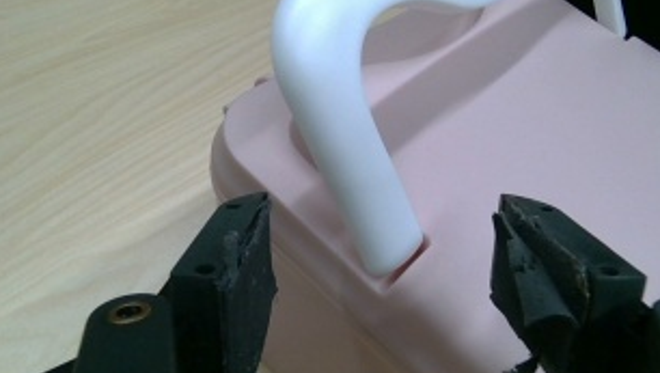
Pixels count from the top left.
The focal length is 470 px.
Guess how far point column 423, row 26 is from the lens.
20.0 centimeters
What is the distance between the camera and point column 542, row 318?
7.4 centimeters
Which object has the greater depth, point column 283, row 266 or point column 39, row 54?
Point column 39, row 54
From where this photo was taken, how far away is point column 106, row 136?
32.1 centimeters
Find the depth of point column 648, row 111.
19.8 centimeters
